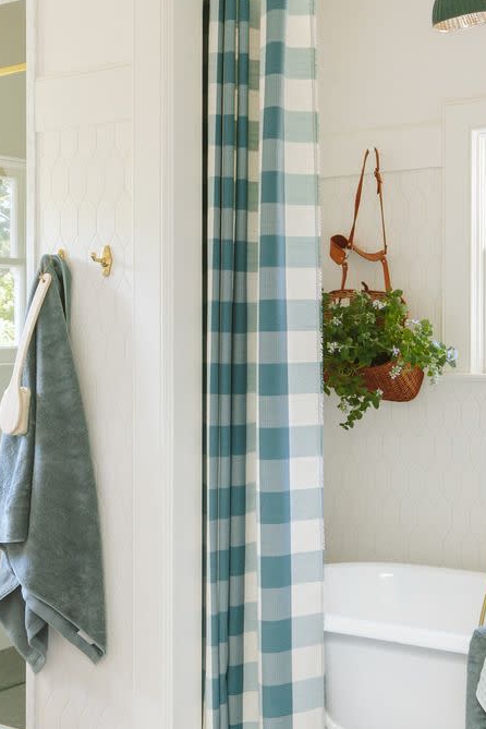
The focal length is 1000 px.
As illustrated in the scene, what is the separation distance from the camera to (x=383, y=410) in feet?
13.4

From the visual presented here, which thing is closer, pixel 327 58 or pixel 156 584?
pixel 156 584

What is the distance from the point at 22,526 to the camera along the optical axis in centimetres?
290

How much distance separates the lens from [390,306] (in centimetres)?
379

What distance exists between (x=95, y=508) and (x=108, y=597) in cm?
27

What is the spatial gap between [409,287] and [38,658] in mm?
2047

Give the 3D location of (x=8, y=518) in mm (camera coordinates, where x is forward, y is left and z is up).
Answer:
(2894, 681, -446)

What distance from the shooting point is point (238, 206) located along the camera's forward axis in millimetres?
2917

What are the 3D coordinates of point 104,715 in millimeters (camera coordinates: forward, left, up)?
(2932, 411, -1038)

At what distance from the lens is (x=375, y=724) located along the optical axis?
9.95 ft

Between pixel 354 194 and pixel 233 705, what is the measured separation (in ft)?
7.15

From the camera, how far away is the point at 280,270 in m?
2.81

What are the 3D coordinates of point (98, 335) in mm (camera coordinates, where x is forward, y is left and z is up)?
(2957, 426, 86)

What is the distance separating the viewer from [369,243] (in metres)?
4.14

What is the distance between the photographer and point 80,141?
2.99 meters

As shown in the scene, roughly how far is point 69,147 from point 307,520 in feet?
4.32

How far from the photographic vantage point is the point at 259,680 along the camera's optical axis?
2.81 meters

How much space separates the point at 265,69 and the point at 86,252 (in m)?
0.74

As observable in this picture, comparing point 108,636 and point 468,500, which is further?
point 468,500

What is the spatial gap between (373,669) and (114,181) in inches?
65.2

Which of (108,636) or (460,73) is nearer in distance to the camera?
(108,636)
